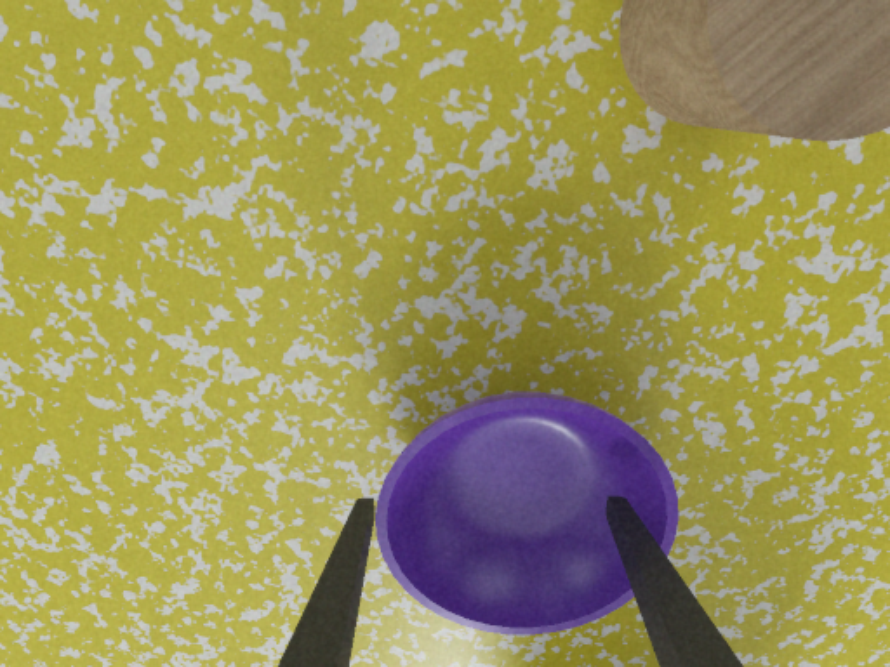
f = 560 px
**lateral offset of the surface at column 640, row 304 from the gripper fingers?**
4.0 cm to the right.

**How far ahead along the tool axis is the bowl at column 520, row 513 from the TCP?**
1.4 cm.

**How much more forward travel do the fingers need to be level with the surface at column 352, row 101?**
1.7 cm.

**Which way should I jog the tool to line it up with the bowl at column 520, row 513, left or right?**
Right.

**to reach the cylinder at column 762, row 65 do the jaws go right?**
Yes.

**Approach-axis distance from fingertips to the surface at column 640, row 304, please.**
1.7 cm.

